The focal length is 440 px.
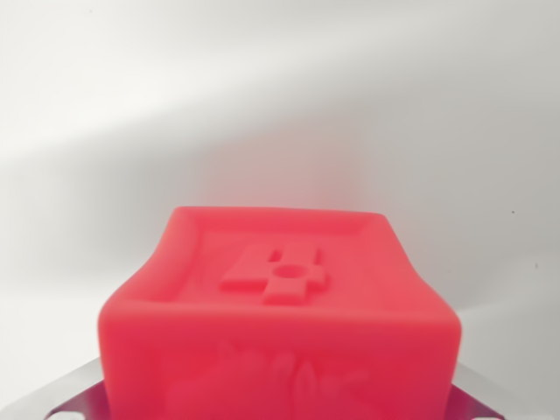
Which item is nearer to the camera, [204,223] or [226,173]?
[204,223]

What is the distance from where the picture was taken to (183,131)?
0.13 meters

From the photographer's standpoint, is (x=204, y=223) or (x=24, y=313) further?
(x=24, y=313)

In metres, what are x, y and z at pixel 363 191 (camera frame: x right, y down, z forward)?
(0.023, -0.006, 0.134)

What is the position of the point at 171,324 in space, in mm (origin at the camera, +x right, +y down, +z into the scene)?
(-18, 18, 71)

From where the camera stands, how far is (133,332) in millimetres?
72

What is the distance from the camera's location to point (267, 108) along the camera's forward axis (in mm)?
127

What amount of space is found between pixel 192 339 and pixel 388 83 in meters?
0.09

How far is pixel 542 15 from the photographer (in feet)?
0.39

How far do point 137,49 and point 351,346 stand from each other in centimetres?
9.8

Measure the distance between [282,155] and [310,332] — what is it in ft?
0.23

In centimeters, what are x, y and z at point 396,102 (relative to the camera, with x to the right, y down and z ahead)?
(3.1, -3.1, 12.7)

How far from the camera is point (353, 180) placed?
13.3cm

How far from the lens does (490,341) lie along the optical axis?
14.9 centimetres

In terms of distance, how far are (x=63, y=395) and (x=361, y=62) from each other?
10.6 centimetres

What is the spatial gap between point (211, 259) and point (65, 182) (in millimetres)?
68

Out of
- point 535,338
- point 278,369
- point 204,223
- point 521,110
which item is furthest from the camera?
point 535,338

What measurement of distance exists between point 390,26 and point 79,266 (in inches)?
4.64

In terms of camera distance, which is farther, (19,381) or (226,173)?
(19,381)

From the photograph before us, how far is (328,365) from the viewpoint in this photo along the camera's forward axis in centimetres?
7.4

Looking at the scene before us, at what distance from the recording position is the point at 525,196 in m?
0.13

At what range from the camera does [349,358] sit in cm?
7.4

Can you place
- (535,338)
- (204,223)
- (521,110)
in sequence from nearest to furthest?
(204,223)
(521,110)
(535,338)
